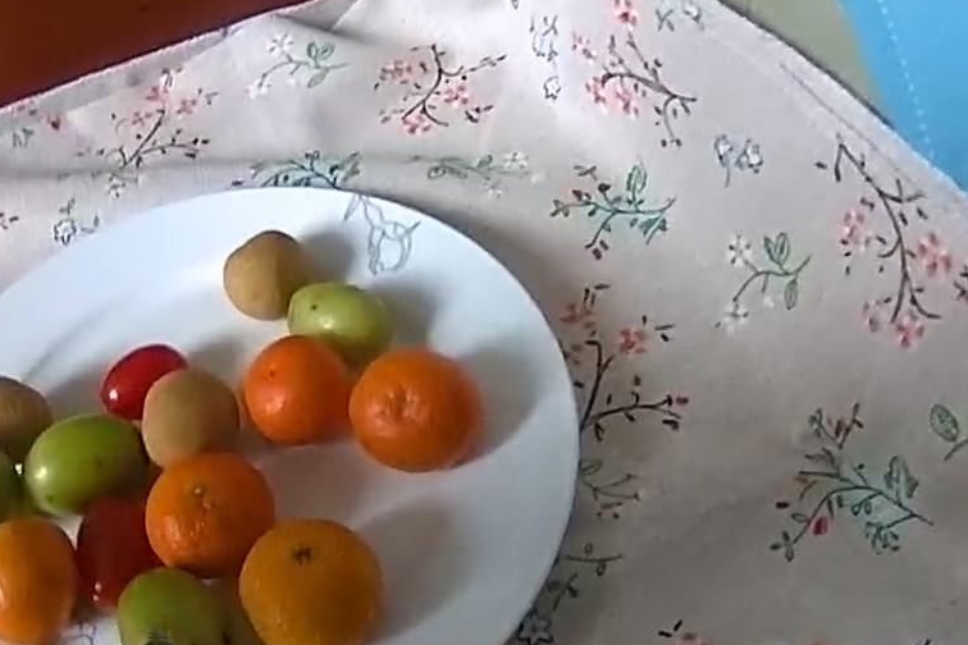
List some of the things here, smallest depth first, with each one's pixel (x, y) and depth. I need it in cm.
orange tangerine: [205, 512], 22.8 cm
red cherry tomato: [113, 547], 23.2 cm
green jujube fruit: [77, 461], 24.0 cm
orange tangerine: [411, 410], 24.0 cm
orange tangerine: [296, 390], 25.3 cm
red cherry tomato: [124, 388], 26.4 cm
green jujube fruit: [351, 319], 26.5 cm

